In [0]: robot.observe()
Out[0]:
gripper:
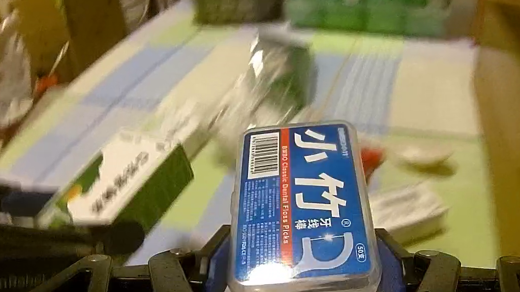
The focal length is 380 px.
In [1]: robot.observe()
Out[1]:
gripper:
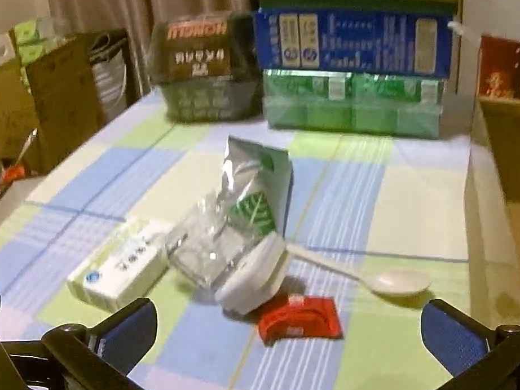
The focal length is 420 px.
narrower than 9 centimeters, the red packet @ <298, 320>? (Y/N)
Y
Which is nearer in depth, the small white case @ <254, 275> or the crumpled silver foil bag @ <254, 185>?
the small white case
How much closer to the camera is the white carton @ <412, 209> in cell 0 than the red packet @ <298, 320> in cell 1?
4.6 centimeters
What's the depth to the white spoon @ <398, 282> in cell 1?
35.6 centimeters
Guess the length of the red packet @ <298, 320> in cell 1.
6.6 centimeters
